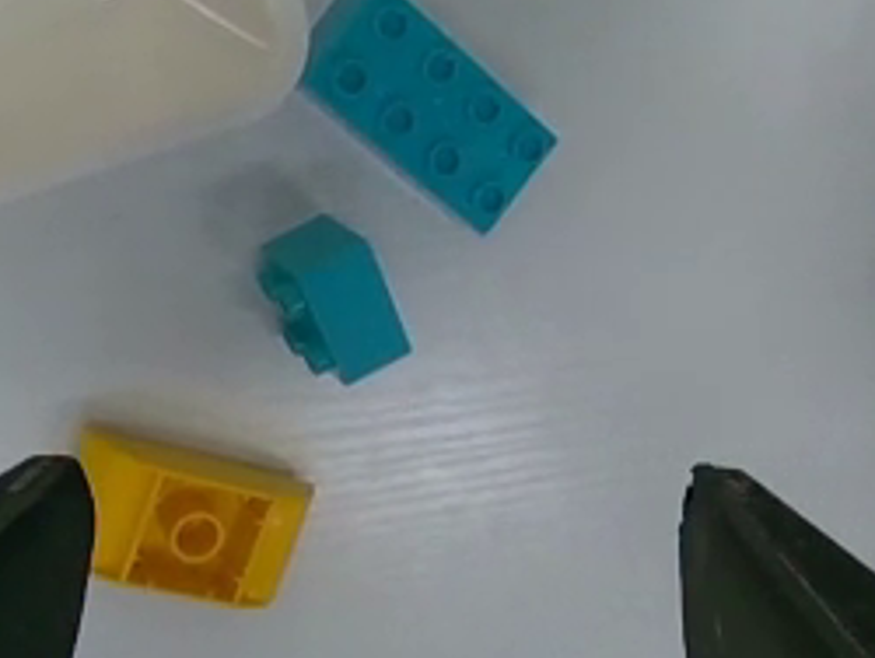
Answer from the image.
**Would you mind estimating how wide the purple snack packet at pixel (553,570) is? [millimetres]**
I'd need a view that shows the purple snack packet, and this one doesn't.

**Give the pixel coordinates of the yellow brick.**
(194,523)

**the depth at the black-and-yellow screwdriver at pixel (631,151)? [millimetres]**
I can't tell, because I don't see any black-and-yellow screwdriver.

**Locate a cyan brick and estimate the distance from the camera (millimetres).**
(425,99), 331 millimetres

